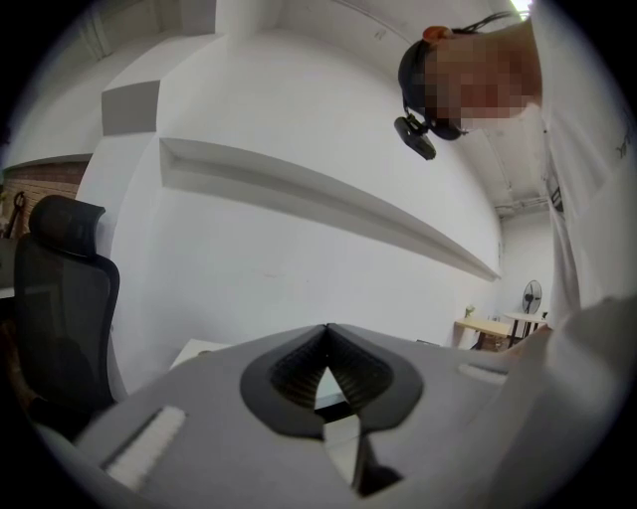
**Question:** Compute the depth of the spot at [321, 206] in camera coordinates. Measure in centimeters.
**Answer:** 69.3

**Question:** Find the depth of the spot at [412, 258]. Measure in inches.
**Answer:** 36.1

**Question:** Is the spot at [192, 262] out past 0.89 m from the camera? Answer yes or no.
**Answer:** no

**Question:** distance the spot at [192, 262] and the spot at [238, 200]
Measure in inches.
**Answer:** 12.5

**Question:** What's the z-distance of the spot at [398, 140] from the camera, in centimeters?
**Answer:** 73.3

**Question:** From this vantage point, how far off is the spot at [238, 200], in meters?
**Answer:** 0.562

